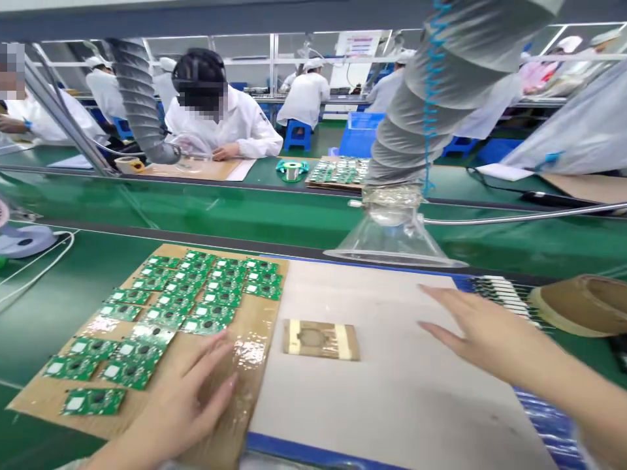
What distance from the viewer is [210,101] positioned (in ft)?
2.417

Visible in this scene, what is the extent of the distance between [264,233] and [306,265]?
0.406 meters

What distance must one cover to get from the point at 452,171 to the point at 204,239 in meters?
1.087

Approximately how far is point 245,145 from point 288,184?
35.1 centimetres

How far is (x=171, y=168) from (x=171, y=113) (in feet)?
1.339

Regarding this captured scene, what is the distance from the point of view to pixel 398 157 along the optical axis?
0.928 feet

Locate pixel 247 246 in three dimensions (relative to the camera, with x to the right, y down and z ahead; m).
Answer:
(-0.149, 0.034, 0.443)

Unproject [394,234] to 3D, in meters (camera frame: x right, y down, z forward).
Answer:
(0.129, -0.002, 0.382)

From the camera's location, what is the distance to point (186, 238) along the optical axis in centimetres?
42.3

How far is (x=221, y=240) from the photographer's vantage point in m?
0.439

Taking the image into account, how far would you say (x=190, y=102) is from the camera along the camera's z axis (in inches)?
27.43

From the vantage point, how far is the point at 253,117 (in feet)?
2.806

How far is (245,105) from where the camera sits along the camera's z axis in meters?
0.831

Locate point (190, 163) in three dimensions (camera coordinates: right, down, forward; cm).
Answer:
(-52.7, -41.4, 77.7)

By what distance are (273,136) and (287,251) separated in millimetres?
869

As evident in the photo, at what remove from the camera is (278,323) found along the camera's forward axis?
33.7 centimetres

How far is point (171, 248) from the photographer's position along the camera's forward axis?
407mm
